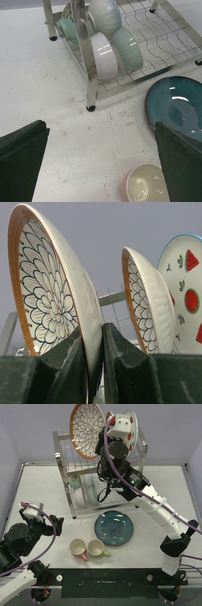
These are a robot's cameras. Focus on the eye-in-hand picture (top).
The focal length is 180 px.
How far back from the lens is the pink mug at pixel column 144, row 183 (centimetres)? ~38.1 centimetres
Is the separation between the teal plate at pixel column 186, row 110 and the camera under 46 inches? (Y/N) Y
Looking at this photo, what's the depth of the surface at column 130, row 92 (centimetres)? ~49.9 centimetres
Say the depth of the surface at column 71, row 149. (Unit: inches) ~16.3 inches
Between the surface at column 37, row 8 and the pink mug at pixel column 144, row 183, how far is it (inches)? ~24.6 inches
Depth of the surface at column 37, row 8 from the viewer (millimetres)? ~622 millimetres
